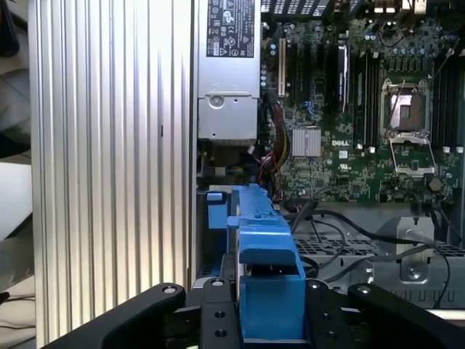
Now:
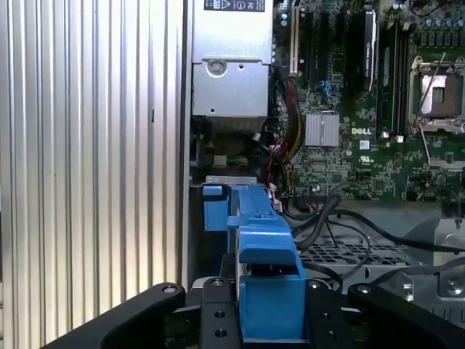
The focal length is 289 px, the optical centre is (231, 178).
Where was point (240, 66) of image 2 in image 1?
[235, 100]
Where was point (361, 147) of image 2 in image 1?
[340, 156]
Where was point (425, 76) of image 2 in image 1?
[393, 96]
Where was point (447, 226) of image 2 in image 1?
[407, 223]
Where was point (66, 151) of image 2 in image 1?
[88, 163]
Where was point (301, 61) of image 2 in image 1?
[288, 84]
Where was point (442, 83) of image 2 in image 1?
[408, 101]
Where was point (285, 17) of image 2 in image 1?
[274, 47]
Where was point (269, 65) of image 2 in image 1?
[257, 99]
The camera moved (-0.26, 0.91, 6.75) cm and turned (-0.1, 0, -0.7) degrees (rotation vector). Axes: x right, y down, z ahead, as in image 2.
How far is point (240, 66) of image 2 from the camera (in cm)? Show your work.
In image 1: (235, 100)
Lens distortion: small
With the camera's turn undone = (235, 100) rotated by (0.1, 0, 0.7) degrees = (236, 100)
Shift in y = 100 - 66 = 34 px
Pixels from centre = 100 - 178 = -78 px
Depth = (focal length * move down - pixels from centre * move ahead) / shift = (289 * 0.91 - (-78) * 6.75) / 34 = (262.99 - (-526.5)) / 34 = 789.49 / 34 = 23.2 cm
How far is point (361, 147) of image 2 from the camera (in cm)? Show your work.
In image 1: (340, 156)
Lens distortion: small
With the camera's turn undone = (340, 156) rotated by (0.1, 0, 0.7) degrees = (340, 157)
Shift in x = 340 - 361 = -21 px
Pixels from centre = 340 - 231 = 109 px
Depth = (focal length * move right - pixels from centre * move ahead) / shift = (289 * (-0.26) - 109 * 6.75) / (-21) = (-75.14 - 735.75) / (-21) = -810.89 / (-21) = 38.6 cm
